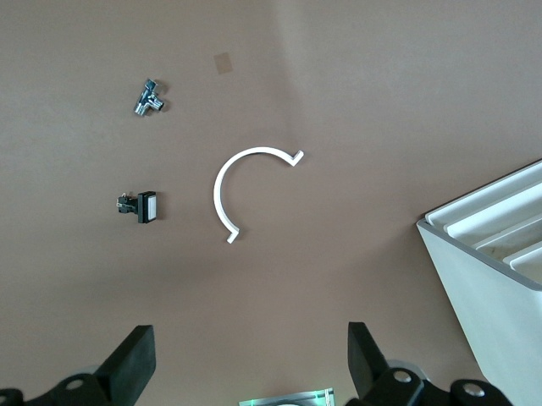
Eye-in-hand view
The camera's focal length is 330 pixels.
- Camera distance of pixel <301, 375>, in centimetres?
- 64.5 cm.
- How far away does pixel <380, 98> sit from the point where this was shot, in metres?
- 0.542 m.
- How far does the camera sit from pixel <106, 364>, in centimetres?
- 11.7 cm.
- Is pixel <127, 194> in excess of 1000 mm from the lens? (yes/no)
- No.
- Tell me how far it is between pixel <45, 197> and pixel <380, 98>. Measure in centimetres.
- 59.8 cm.
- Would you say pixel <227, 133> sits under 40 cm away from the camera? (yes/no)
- No.
